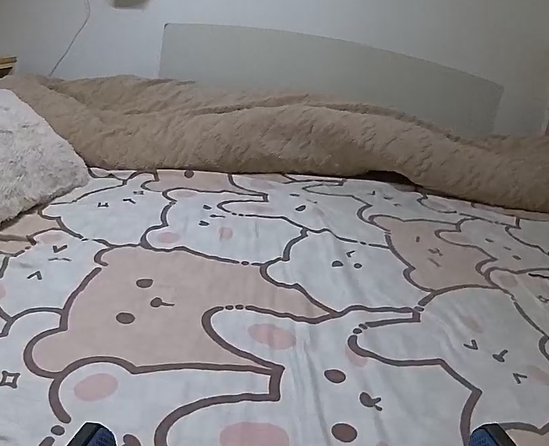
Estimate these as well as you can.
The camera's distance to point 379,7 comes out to 119 centimetres.
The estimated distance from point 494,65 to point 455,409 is 129 centimetres.
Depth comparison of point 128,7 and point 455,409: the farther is point 128,7.
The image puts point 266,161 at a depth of 107 centimetres.
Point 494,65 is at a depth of 124 centimetres.
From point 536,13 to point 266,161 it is 115 centimetres.
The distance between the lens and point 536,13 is 115 centimetres.
